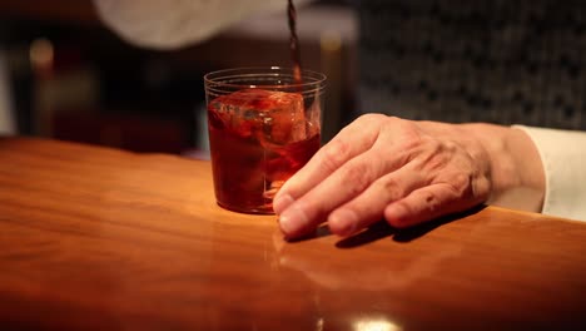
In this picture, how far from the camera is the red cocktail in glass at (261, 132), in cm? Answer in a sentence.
The red cocktail in glass at (261, 132) sits 70.9 cm from the camera.

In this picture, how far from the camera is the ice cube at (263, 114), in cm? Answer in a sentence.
The ice cube at (263, 114) sits 71.0 cm from the camera.

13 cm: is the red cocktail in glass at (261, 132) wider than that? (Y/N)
N

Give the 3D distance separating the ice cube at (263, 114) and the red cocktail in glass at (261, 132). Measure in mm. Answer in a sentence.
distance from the ice cube at (263, 114) to the red cocktail in glass at (261, 132) is roughly 12 mm

